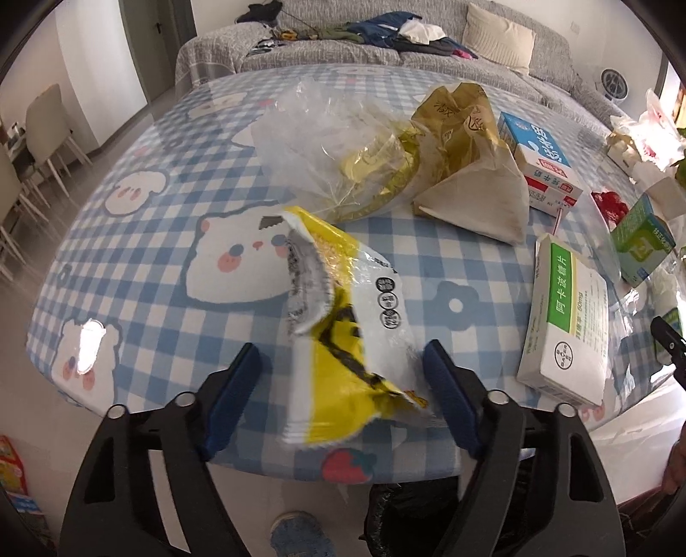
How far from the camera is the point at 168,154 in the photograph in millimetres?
233

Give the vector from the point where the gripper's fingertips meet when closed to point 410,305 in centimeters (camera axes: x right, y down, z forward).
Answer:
(3.7, -2.2, 0.7)

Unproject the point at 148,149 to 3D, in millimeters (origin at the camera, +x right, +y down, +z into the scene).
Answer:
(-260, -178, 251)

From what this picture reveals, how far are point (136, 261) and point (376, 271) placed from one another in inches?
6.97

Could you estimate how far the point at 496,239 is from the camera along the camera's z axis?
155 mm

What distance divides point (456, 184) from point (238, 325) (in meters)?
0.144

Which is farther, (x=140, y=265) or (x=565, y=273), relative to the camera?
(x=140, y=265)

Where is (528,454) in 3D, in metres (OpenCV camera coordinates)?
(0.101, 0.093, 0.091)

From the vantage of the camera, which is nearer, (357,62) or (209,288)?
(209,288)

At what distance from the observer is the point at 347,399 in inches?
2.97

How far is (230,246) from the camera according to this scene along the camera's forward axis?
159 millimetres

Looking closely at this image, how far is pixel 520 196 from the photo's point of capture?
4.72 inches

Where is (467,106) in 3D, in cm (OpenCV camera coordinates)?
(10.5, -14.5, 16.5)

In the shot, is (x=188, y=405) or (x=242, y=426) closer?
(x=188, y=405)

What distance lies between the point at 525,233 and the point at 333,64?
1.628ft

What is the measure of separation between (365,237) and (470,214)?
6.8 cm

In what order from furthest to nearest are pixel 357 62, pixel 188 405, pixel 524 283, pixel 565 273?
pixel 357 62 → pixel 524 283 → pixel 565 273 → pixel 188 405

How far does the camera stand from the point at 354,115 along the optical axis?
132 mm

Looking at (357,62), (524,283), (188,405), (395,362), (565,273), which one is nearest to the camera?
(188,405)

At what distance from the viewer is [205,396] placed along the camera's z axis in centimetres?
7.3

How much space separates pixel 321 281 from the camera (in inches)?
3.49

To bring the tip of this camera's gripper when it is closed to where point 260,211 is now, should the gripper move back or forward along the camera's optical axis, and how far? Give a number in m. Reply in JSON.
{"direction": "forward", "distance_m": 0.044}

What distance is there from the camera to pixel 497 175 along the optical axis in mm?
113

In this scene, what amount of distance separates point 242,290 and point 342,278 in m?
0.075

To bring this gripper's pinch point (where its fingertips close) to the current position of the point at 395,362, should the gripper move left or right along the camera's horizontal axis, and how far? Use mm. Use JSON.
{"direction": "right", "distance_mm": 22}

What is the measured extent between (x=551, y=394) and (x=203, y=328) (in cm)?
19.9

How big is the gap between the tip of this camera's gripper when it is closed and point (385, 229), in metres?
0.080
